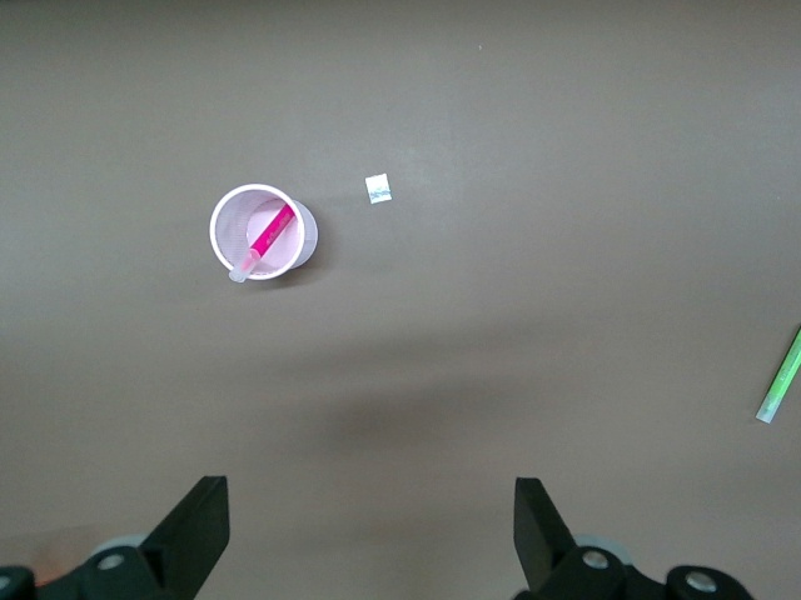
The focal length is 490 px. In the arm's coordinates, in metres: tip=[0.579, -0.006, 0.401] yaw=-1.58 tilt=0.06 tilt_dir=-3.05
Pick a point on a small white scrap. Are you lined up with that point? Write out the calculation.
Small white scrap: pixel (378, 189)
Spot straight below the gripper: (393, 308)
Gap right in the image ≈ -0.013 m
Gap up in the image ≈ 0.134 m
Image right, in the arm's axes = (cos(yaw), sin(yaw)) = (cos(-1.58), sin(-1.58)) = (-0.009, -1.000)
Image up, in the arm's axes = (-sin(yaw), cos(yaw)) = (1.000, -0.009)
Move = gap right × image right + gap up × image up = -0.013 × (-0.009, -1.000) + 0.134 × (1.000, -0.009) = (0.134, 0.012) m
Goal = tip + move = (0.579, -0.006) + (0.134, 0.012) = (0.713, 0.006) m
Length of the move = √(0.134² + 0.012²) = 0.135 m
Lined up (within 0.02 m)? 0.135 ≥ 0.02, so no
